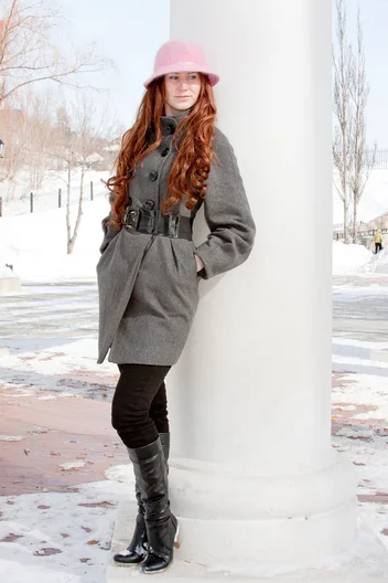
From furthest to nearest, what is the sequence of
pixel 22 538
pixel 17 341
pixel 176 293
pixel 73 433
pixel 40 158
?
pixel 40 158, pixel 17 341, pixel 73 433, pixel 22 538, pixel 176 293

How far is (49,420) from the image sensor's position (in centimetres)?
595

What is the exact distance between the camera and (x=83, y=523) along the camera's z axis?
3632 mm

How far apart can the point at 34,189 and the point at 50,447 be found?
167ft

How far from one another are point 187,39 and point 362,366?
238 inches

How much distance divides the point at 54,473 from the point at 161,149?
2191mm

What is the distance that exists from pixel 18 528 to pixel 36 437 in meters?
1.84

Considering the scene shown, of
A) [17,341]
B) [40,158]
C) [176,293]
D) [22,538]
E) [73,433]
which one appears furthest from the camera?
[40,158]

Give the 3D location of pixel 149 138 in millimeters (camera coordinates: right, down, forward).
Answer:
(-147, -504, 2996)

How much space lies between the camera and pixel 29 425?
227 inches

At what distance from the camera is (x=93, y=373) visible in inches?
315

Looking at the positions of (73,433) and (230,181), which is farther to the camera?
(73,433)

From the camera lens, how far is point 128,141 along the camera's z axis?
117 inches

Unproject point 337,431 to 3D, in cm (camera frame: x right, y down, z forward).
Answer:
(90, 87, 570)

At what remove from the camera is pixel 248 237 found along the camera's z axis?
2.85 m

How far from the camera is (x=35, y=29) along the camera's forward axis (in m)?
25.4

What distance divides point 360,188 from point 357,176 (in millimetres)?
2114

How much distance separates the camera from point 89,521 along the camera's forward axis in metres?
3.66

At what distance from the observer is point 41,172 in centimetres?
5390

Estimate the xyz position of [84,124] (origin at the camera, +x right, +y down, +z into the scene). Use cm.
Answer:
(-479, -729, 3958)

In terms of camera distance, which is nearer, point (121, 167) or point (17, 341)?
point (121, 167)

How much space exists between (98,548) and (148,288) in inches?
43.0

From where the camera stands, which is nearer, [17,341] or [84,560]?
[84,560]
